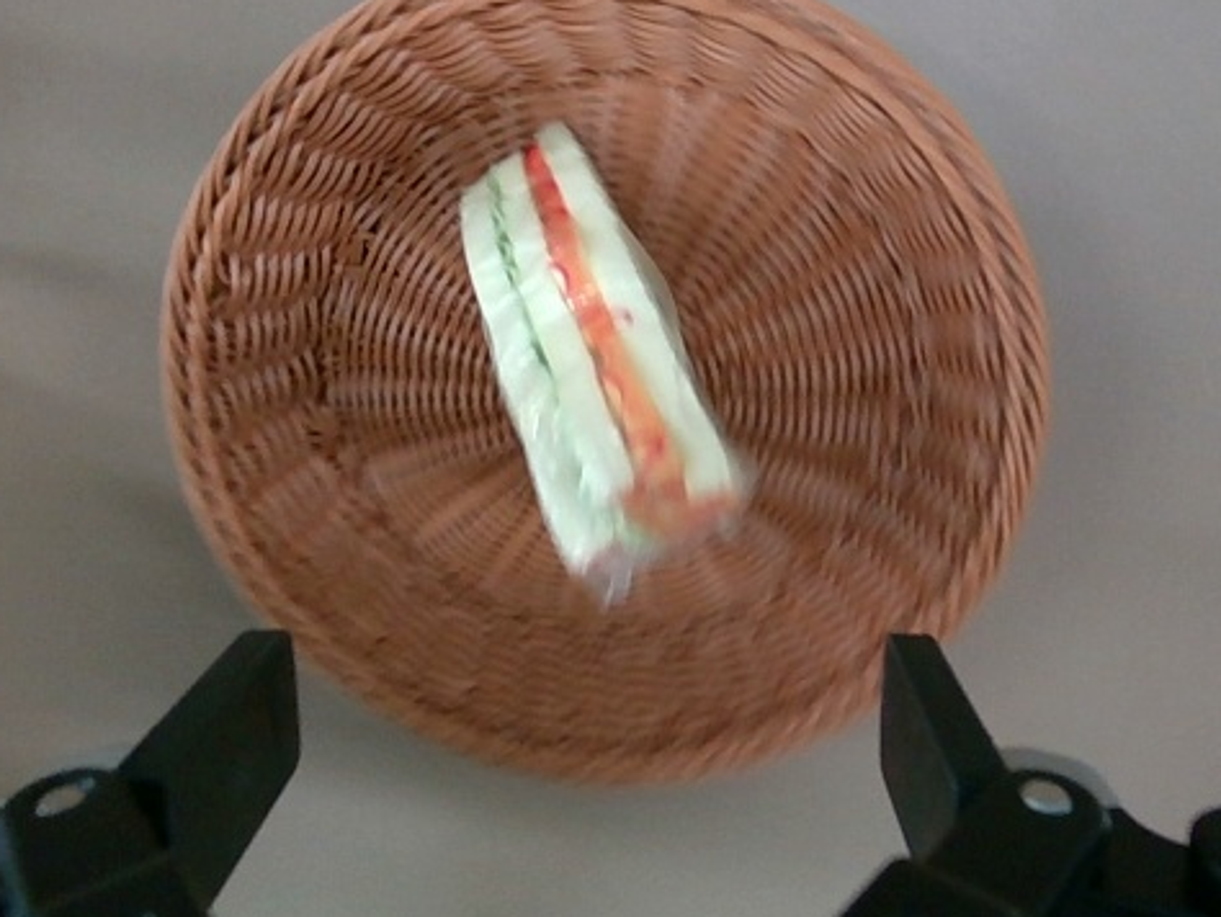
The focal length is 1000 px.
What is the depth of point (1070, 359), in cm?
37.7
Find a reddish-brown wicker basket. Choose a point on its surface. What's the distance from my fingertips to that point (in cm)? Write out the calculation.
Where the fingertips would meet: pixel (597, 647), depth: about 16.3 cm
Reddish-brown wicker basket: pixel (815, 204), depth: about 35.2 cm
Ahead = object depth - fingertip depth = 35.2 - 16.3 = 18.9 cm
Right of the fingertips: about 6.3 cm
Down from the fingertips: about -9.6 cm
Straight-line distance = sqrt(ahead^2 + right^2 + down^2) = sqrt(18.9^2 + 6.3^2 + (-9.6)^2) = 22.1 cm
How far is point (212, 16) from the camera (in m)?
0.351
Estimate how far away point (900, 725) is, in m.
0.135
